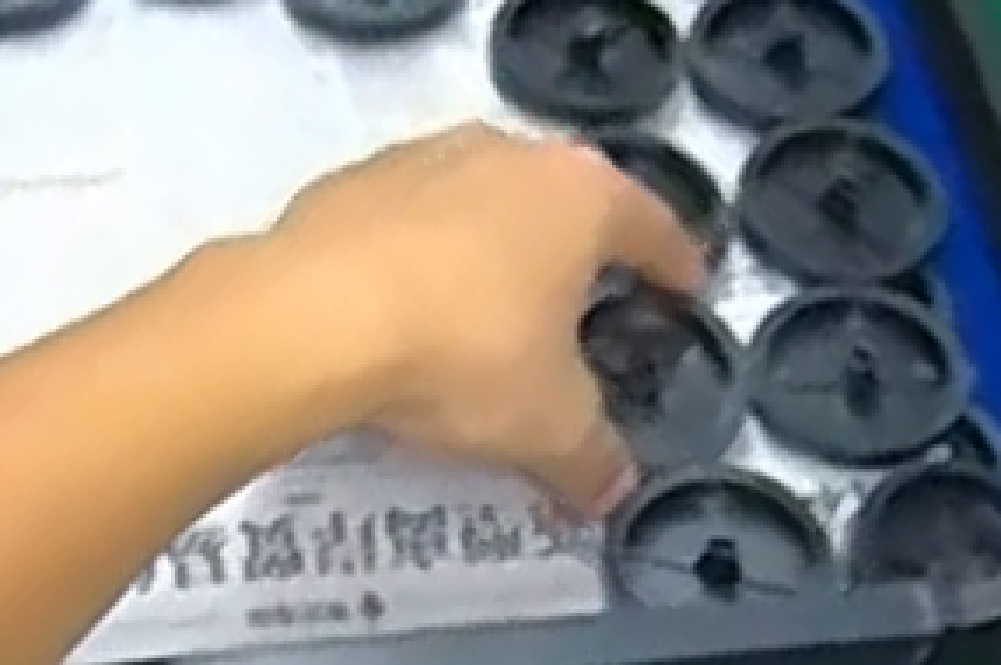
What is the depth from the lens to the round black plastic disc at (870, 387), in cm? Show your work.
Edges: (747, 378), (968, 378)
True span parallel to the image plane ≈ 5.6 cm
Apparent span = 968 - 747 = 221 px
Focal length ≈ 2320 px
Depth = focal length * true span / apparent span = 2320 * 5.6 / 221 = 58.8 cm
